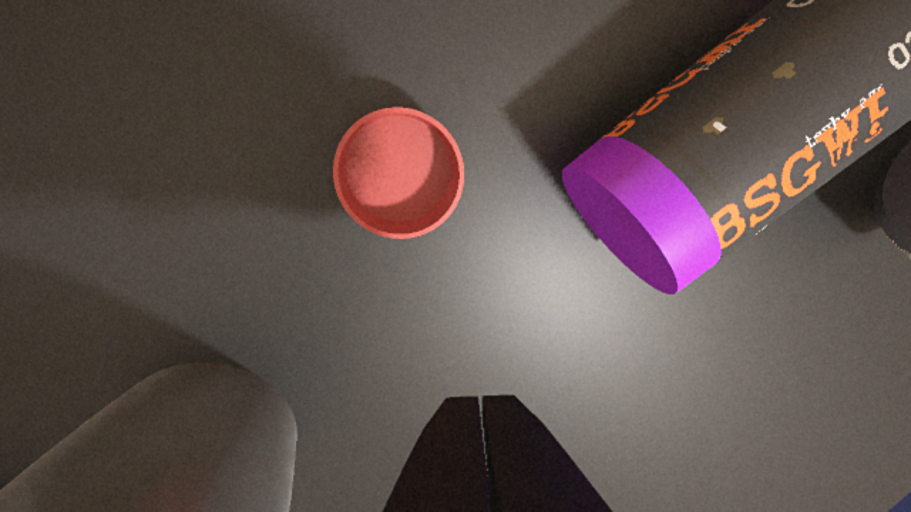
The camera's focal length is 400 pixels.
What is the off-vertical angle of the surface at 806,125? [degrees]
77 degrees
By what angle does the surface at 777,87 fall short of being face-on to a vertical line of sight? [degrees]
39 degrees
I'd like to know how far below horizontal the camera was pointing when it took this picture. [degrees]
69 degrees
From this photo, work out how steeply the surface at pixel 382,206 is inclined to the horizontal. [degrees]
0 degrees
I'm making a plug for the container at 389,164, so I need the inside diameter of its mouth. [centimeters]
3.8 cm
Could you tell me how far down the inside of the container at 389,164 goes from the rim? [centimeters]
1.4 cm
